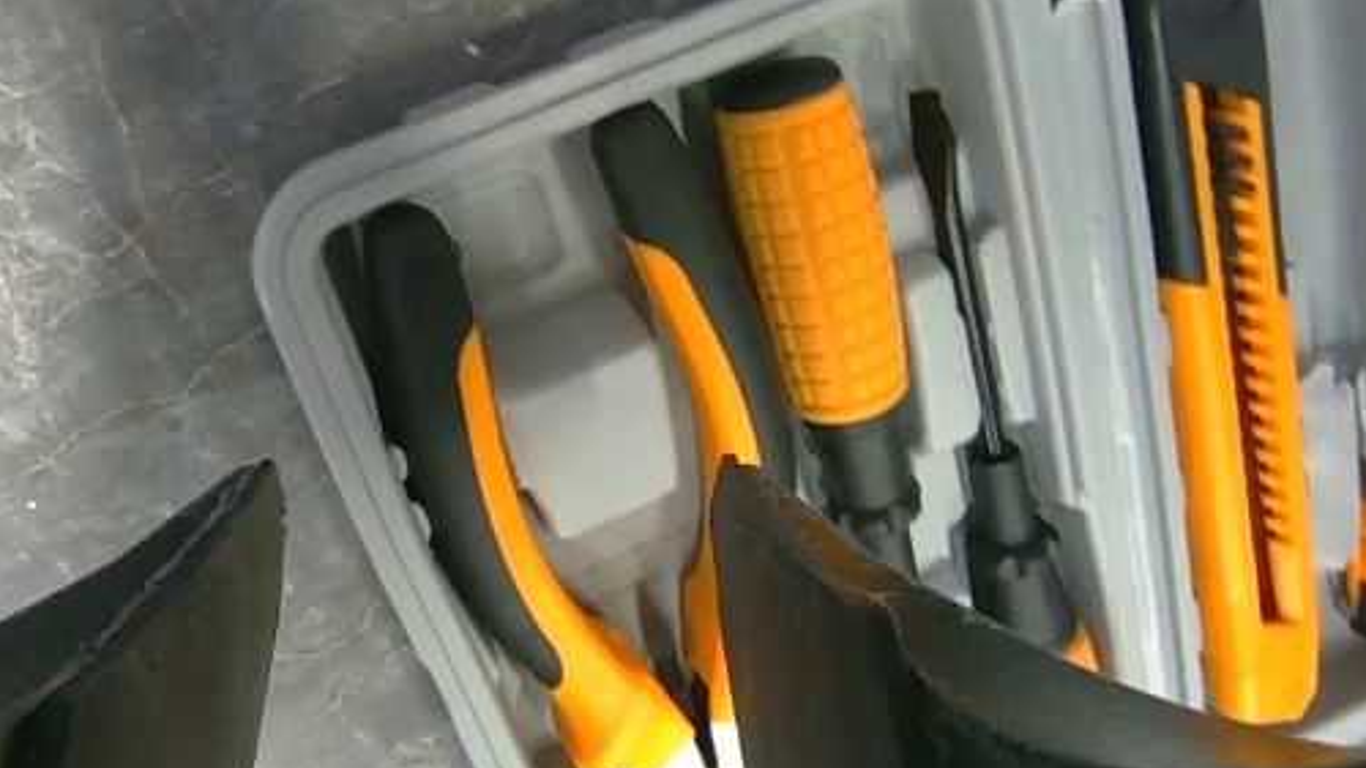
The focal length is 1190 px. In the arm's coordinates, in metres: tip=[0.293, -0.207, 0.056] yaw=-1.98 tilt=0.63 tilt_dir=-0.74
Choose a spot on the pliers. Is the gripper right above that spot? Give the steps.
Pliers: at (651, 739)
Going straight down, the gripper lands at: (466, 440)
Error right in the picture ≈ 0.031 m
Error up in the picture ≈ -0.055 m
Picture right, in the arm's axes = (cos(yaw), sin(yaw)) = (cos(-1.98), sin(-1.98)) = (-0.398, -0.917)
Picture up, in the arm's axes = (-sin(yaw), cos(yaw)) = (0.917, -0.398)
Move = error right × picture right + error up × picture up = 0.031 × (-0.398, -0.917) + (-0.055) × (0.917, -0.398) = (-0.063, -0.007) m
Target = tip + move = (0.293, -0.207) + (-0.063, -0.007) = (0.230, -0.214) m
Length of the move = √((-0.063)² + (-0.007)²) = 0.063 m
Lined up (within 0.02 m)? 0.063 ≥ 0.02, so no
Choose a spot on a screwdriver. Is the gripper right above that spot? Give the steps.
Screwdriver: at (804, 187)
Going straight down, the gripper lands at: (466, 440)
Error right in the picture ≈ 0.052 m
Error up in the picture ≈ 0.034 m
Picture right, in the arm's axes = (cos(yaw), sin(yaw)) = (cos(-1.98), sin(-1.98)) = (-0.398, -0.917)
Picture up, in the arm's axes = (-sin(yaw), cos(yaw)) = (0.917, -0.398)
Move = error right × picture right + error up × picture up = 0.052 × (-0.398, -0.917) + 0.034 × (0.917, -0.398) = (0.010, -0.061) m
Target = tip + move = (0.293, -0.207) + (0.010, -0.061) = (0.303, -0.268) m
Length of the move = √(0.010² + (-0.061)²) = 0.062 m
Lined up (within 0.02 m)? 0.062 ≥ 0.02, so no
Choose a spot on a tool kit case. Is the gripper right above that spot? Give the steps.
Tool kit case: at (965, 9)
Going straight down, the gripper lands at: (466, 440)
Error right in the picture ≈ 0.078 m
Error up in the picture ≈ 0.059 m
Picture right, in the arm's axes = (cos(yaw), sin(yaw)) = (cos(-1.98), sin(-1.98)) = (-0.398, -0.917)
Picture up, in the arm's axes = (-sin(yaw), cos(yaw)) = (0.917, -0.398)
Move = error right × picture right + error up × picture up = 0.078 × (-0.398, -0.917) + 0.059 × (0.917, -0.398) = (0.023, -0.095) m
Target = tip + move = (0.293, -0.207) + (0.023, -0.095) = (0.316, -0.302) m
Length of the move = √(0.023² + (-0.095)²) = 0.098 m
Lined up (within 0.02 m)? 0.098 ≥ 0.02, so no
